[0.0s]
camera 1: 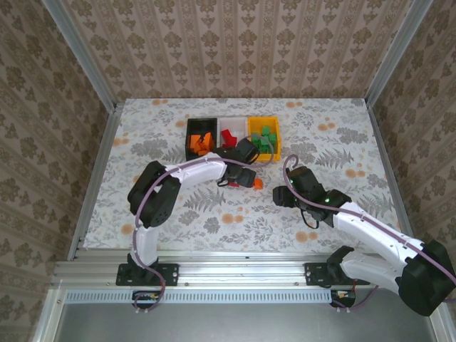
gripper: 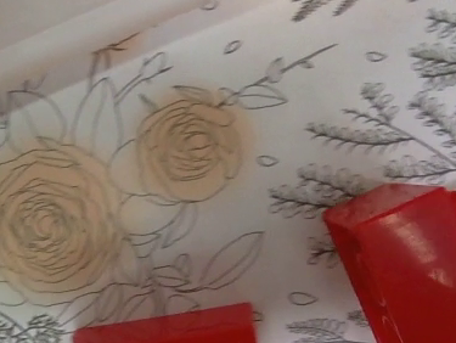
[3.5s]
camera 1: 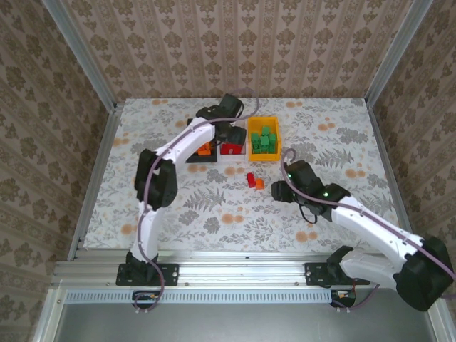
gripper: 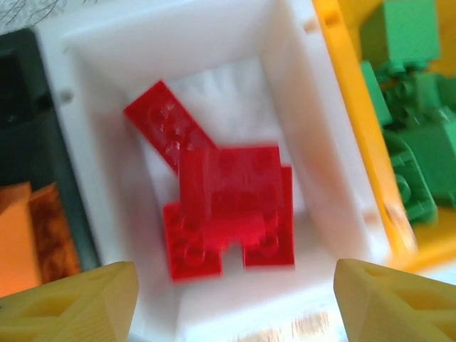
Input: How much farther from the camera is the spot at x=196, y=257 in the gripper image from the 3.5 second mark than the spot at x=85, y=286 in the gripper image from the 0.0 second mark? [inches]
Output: 1.9 in
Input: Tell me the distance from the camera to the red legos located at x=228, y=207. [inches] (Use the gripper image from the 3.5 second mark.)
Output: 5.4 in
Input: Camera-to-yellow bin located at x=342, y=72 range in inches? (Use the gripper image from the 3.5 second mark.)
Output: 4.7 in
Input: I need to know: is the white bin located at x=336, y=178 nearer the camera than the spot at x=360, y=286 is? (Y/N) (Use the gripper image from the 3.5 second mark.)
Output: N
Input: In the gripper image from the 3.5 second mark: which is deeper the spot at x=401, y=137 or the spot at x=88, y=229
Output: The spot at x=401, y=137
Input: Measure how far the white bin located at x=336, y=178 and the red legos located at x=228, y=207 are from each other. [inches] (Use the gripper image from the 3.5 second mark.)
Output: 2.1 in
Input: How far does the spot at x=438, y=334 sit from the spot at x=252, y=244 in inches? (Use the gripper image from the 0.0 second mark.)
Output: 1.9 in
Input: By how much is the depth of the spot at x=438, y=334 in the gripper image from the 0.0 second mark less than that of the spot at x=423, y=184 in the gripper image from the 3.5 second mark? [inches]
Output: 2.2 in
